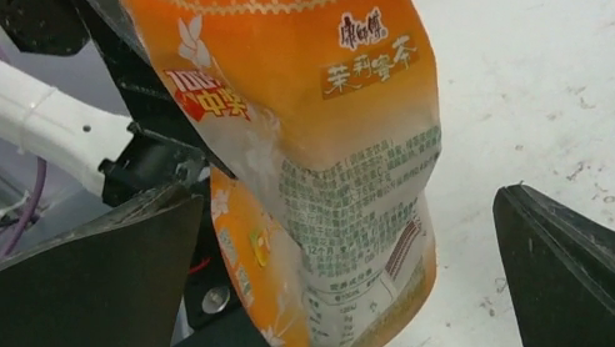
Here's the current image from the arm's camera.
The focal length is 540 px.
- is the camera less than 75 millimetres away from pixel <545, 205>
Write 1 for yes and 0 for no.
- 0
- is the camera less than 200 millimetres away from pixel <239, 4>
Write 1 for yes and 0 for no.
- 1
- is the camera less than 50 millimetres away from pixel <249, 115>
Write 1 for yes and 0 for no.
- 0
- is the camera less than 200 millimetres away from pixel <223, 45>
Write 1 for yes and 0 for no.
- 1
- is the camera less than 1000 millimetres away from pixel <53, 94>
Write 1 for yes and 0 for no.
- 1
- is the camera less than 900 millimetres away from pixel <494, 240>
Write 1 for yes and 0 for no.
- 1
